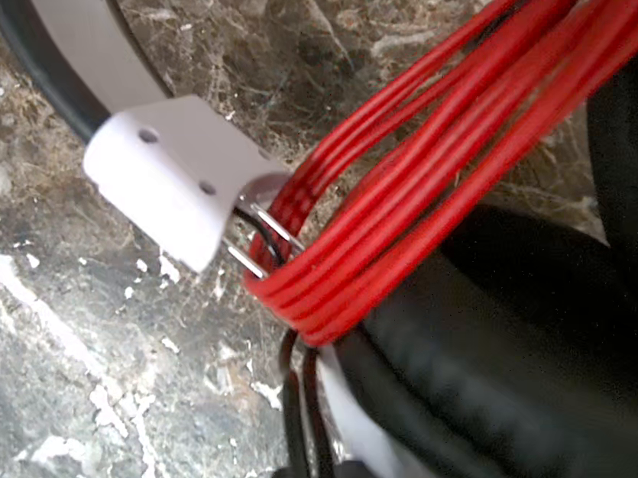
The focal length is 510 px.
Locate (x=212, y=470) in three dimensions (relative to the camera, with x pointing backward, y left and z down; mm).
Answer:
(-195, 39, 78)

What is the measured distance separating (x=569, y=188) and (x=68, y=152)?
0.189 m

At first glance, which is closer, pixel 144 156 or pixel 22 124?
pixel 144 156

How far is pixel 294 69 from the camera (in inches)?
7.53

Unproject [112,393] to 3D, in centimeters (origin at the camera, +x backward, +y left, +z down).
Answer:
(-19.6, 7.6, 5.3)

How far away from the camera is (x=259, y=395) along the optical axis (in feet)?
0.634

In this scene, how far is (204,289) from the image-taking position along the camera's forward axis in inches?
7.63

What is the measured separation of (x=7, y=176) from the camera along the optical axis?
196 mm

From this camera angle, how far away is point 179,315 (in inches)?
7.65

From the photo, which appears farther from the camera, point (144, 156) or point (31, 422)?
point (31, 422)

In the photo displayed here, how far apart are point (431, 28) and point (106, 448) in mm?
190

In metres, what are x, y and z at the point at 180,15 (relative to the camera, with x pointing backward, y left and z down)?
(-0.193, 0.053, -0.081)

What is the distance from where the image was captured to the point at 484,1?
0.188m

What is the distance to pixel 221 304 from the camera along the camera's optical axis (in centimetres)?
19.4

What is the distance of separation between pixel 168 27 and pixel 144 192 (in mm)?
114

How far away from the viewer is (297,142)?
192 mm

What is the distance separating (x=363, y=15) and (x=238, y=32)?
0.158 feet

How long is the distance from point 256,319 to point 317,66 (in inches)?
3.61

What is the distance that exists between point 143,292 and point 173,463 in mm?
59

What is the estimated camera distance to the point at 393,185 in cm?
8.7
